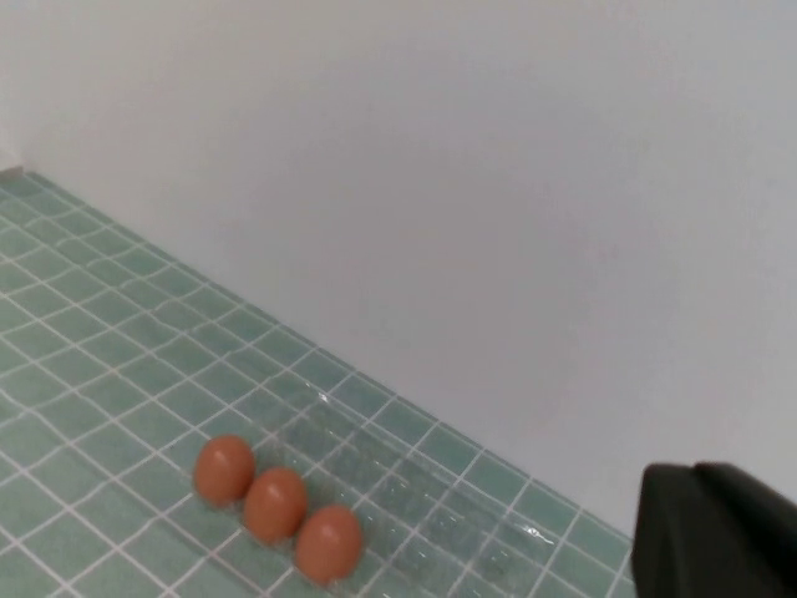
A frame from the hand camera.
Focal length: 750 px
The estimated width of the egg at pixel (330, 536) is 5.0 centimetres.
In camera coordinates, the egg at pixel (330, 536) has a depth of 50.4 centimetres.
